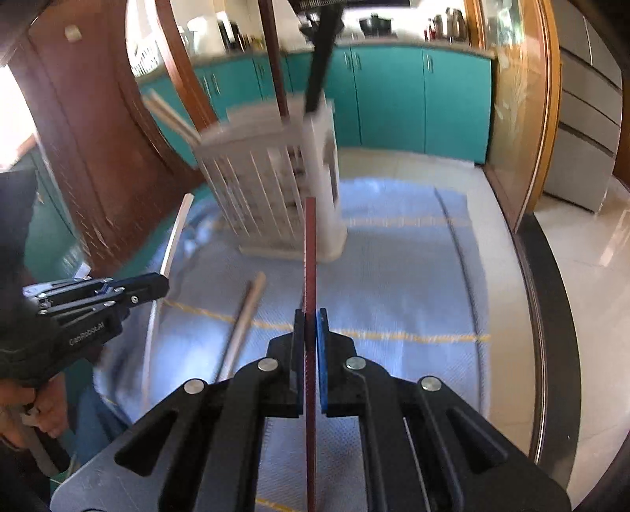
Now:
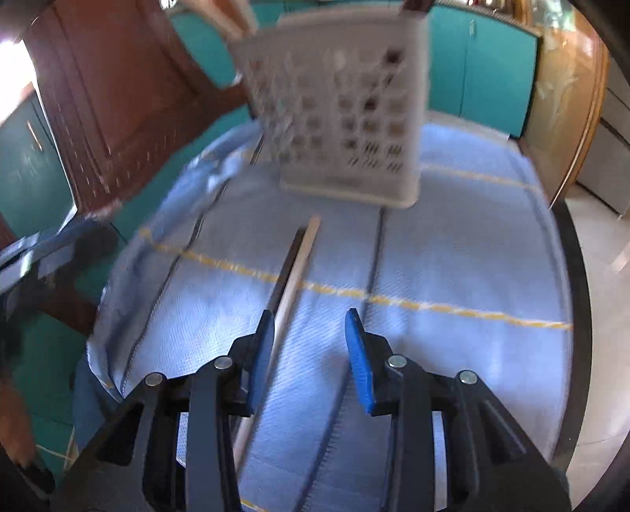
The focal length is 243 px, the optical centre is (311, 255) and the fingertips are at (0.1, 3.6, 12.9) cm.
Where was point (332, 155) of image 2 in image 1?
[270, 228]
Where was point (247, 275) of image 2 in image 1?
[215, 318]
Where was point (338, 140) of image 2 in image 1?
[271, 216]
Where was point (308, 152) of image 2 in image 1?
[254, 226]
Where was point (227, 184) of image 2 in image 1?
[200, 249]
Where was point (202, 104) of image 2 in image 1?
[177, 181]
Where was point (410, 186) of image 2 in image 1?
[333, 243]
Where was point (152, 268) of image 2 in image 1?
[146, 315]
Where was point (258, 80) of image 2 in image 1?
[211, 175]
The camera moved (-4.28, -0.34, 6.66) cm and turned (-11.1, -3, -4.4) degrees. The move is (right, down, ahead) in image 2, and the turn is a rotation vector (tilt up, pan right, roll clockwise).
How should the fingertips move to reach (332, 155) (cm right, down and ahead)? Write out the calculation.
Same point in image 1: (270, 228)
Lens distortion: small
With the camera's turn undone = (270, 228) rotated by (11.1, 3, 4.4) degrees = (286, 176)
Parallax in x = 286 - 332 = -46 px
Pixels from centre = 286 - 311 = -25 px
Depth = (focal length * move right - pixels from centre * move ahead) / parallax = (243 * (-4.28) - (-25) * 6.66) / (-46) = (-1040.04 - (-166.5)) / (-46) = -873.54 / (-46) = 19.0 cm
Right of the camera: about 1.8 cm
Down from the camera: about -8.4 cm
Offset = (right, down, depth) - fingertips = (1.8, -8.4, 19.0) - (0.1, 3.6, 12.9) = (1.7, -12.0, 6.1) cm
Is that point where the fingertips would close? no
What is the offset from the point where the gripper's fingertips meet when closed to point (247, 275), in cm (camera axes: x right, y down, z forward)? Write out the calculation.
Same point in image 1: (215, 318)
Lens distortion: too large to triangulate
Estimated depth: about 17.9 cm
Right of the camera = (x - centre x) * depth / focal length = (247 - 311) * 17.9 / 243 = -4.7 cm
Down from the camera = (y - centre y) * depth / focal length = (275 - 255) * 17.9 / 243 = 1.5 cm
Offset = (right, down, depth) - fingertips = (-4.7, 1.5, 17.9) - (0.1, 3.6, 12.9) = (-4.8, -2.1, 5.0) cm
Is that point where the fingertips would close? no
